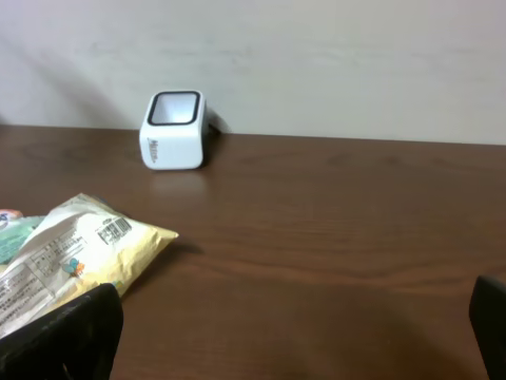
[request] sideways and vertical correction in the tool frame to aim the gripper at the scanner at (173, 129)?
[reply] left 16.5 cm, down 5.1 cm
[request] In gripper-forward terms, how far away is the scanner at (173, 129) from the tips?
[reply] 39.4 cm
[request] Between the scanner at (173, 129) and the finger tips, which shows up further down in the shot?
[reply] the finger tips
